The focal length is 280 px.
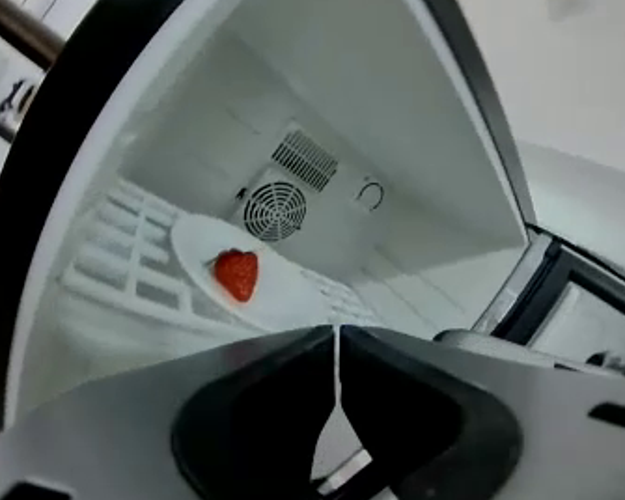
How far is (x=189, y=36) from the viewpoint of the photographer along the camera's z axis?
0.07 m

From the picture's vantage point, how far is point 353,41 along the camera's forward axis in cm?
13.6

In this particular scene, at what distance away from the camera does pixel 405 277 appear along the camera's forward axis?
37.9 cm

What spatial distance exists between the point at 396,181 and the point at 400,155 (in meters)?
0.11

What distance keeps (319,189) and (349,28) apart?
239 mm

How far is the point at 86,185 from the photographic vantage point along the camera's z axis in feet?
0.26

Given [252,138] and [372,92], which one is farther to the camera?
[252,138]

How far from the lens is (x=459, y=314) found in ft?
1.03

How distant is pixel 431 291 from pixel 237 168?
0.28 m

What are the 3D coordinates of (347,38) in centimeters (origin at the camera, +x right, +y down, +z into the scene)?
(2.0, -12.5, 13.6)

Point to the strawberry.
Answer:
(237, 275)

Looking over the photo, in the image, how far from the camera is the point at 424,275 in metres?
0.36

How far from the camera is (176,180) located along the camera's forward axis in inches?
10.91

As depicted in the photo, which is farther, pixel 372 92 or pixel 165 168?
pixel 165 168

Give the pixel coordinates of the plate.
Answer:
(198, 249)

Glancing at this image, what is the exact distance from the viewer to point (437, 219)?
14.62 inches

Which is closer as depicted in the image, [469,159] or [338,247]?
[469,159]

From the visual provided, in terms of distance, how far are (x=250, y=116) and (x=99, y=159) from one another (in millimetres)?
229

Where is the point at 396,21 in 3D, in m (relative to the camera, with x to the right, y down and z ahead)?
(0.038, -0.105, 0.100)
